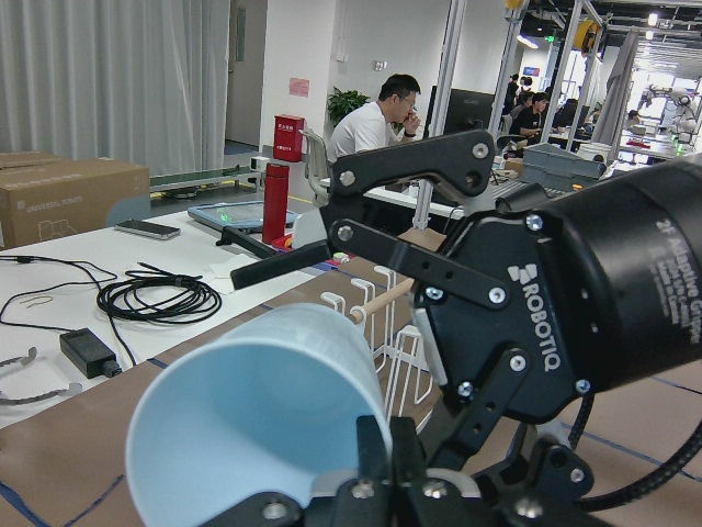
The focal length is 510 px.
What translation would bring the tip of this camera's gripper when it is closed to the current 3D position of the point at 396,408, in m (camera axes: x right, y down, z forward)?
(0.044, 0.132, 0.513)

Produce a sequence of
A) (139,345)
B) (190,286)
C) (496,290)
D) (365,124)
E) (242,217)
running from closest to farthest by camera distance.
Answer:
(496,290) → (139,345) → (190,286) → (242,217) → (365,124)

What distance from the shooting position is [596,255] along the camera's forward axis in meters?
0.17

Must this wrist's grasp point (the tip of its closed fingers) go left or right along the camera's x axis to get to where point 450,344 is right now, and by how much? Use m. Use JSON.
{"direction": "right", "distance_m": 0.022}

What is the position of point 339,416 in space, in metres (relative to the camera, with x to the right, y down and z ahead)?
(-0.006, 0.063, 0.211)

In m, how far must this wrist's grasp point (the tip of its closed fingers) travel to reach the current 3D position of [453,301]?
0.06

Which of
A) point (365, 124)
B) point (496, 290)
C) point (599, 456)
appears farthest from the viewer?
point (365, 124)

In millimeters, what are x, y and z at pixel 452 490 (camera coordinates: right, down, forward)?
(22, 50, 113)

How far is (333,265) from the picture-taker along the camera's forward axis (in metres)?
1.26

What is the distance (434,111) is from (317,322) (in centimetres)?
121.9

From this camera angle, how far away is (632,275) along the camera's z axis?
162mm

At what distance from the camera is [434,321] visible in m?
0.18

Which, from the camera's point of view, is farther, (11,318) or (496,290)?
(11,318)

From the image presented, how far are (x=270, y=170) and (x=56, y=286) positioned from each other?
0.58 m

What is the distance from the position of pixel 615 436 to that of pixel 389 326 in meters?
0.36

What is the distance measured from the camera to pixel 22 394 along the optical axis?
71.7 cm

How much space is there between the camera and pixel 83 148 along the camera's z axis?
11.602 ft

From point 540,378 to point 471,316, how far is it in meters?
0.03

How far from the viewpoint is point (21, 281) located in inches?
40.71

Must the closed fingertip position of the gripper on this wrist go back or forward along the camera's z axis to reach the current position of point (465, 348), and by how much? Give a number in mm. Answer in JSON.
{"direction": "forward", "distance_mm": 24}

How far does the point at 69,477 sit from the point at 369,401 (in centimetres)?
49.1

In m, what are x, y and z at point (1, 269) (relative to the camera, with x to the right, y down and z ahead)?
(-0.743, 0.008, 1.069)

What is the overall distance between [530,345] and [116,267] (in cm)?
114.0

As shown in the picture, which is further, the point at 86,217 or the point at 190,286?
the point at 86,217

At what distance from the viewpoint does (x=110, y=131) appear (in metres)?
3.67

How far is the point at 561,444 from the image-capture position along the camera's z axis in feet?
0.62

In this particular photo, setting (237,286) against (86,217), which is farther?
(86,217)
